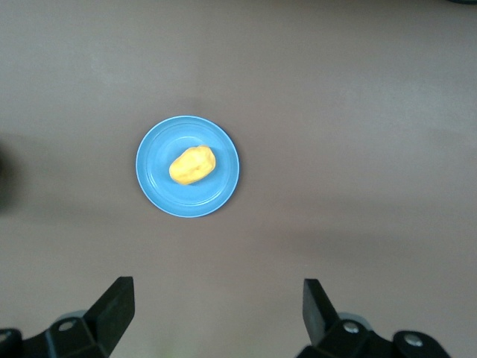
Estimate how far the potato sits to the left or right of the gripper tips.
A: 72 millimeters to the left B: 72 millimeters to the right
Answer: A
Forward distance along the gripper's pointing direction, fingertips to the potato?
A: 366 millimeters B: 731 millimeters
Answer: A
I'm the arm. In my wrist camera, how far is the potato above or below where I'm pointing?
A: 45 millimeters up B: 45 millimeters down
Answer: A
